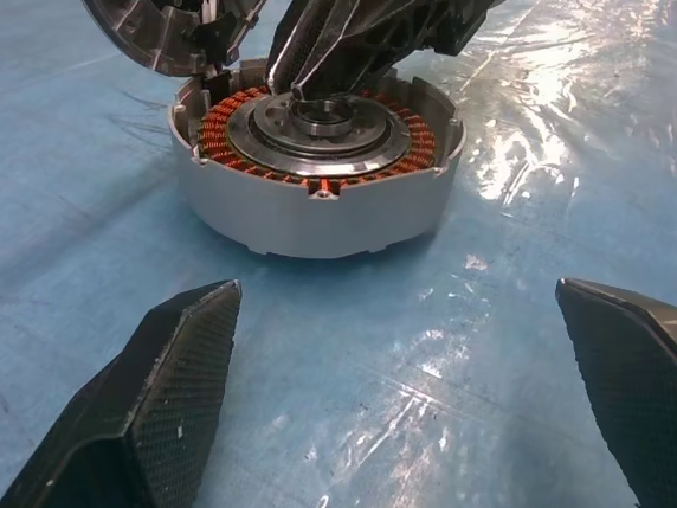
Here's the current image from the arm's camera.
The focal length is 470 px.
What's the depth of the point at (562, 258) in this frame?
approx. 157mm
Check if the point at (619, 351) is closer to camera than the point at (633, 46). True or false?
true
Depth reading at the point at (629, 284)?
approx. 150mm
